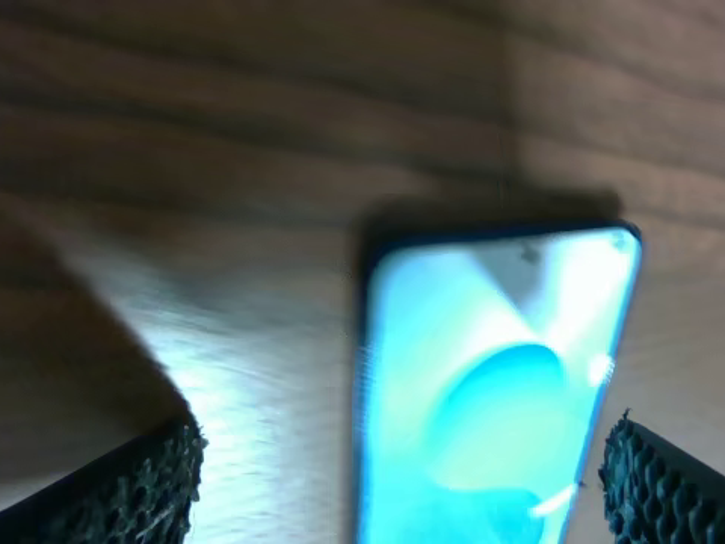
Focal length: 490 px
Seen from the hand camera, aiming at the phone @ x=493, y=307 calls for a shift up.
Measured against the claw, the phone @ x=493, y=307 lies right.
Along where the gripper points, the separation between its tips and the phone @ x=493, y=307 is 1 in.
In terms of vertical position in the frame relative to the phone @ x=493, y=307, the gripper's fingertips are further down.
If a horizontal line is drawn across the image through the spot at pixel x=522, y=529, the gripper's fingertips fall above it.
